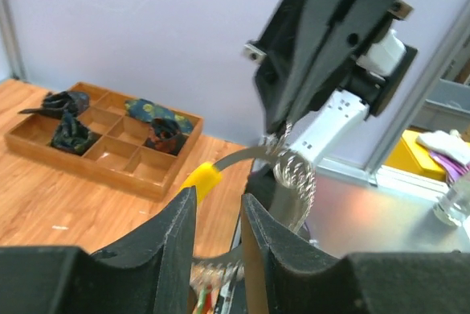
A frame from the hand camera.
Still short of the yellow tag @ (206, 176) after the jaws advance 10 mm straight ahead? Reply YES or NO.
YES.

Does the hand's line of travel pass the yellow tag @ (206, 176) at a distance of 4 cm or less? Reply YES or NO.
YES.

